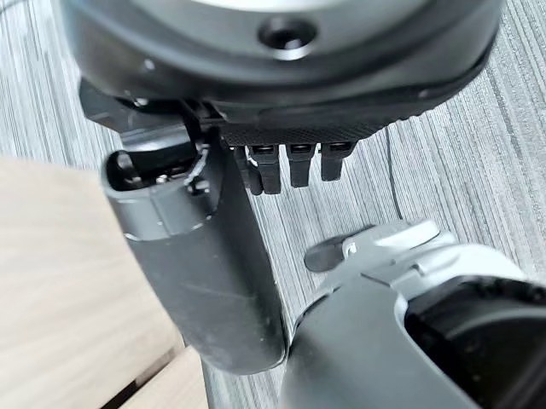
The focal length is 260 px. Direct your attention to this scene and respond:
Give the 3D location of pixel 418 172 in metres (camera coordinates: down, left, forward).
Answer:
(-0.088, -0.321, 0.564)

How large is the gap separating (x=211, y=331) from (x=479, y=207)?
648 mm

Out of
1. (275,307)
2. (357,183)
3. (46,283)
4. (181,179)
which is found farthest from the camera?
(357,183)

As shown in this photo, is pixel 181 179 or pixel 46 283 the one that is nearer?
pixel 181 179

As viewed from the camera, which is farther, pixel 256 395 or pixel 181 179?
pixel 256 395

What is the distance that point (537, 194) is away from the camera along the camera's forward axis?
1.707ft

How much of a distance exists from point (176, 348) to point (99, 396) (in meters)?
0.216

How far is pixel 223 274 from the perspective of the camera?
0.220ft

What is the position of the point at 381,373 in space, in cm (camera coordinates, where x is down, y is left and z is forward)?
(4.2, -2.9, 6.8)

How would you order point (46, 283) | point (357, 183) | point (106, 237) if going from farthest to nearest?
1. point (357, 183)
2. point (106, 237)
3. point (46, 283)

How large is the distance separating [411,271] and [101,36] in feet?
0.354

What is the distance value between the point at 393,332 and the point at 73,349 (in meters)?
0.479

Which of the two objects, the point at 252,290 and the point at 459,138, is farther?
the point at 459,138

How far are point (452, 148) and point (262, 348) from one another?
0.633m

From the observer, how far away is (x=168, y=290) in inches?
2.70

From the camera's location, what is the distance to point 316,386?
0.263ft

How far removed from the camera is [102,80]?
4.8 cm

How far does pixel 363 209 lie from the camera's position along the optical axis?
584 millimetres

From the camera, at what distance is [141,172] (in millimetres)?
60

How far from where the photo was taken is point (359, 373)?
0.237 ft

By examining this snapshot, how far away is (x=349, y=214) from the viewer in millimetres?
590

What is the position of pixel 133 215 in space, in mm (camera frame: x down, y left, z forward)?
(0, 30, 56)

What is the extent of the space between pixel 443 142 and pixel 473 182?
0.105 m
